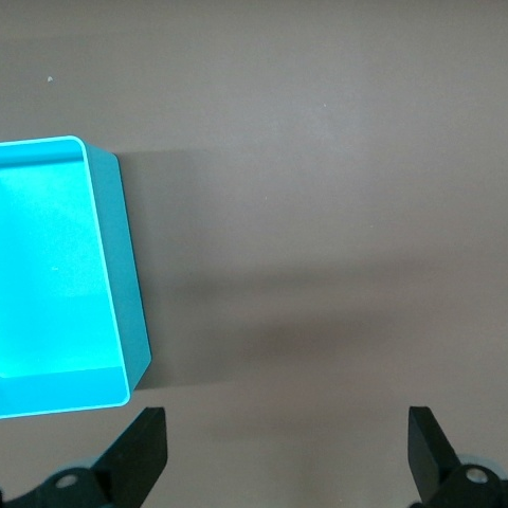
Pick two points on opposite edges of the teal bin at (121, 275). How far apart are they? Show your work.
True span: about 33.0 cm
Edges: (38, 139), (64, 411)
Apparent span = sqrt((64 - 38)^2 + (411 - 139)^2) = 273 px
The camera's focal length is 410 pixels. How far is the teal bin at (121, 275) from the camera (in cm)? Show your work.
Distance = focal length * true span / apparent span = 410 * 33.0 / 273 = 49.6 cm
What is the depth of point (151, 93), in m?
0.53
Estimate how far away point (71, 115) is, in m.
0.53
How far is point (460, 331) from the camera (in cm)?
60.0
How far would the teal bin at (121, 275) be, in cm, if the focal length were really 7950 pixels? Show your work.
Distance = focal length * true span / apparent span = 7950 * 33.0 / 273 = 961.0 cm
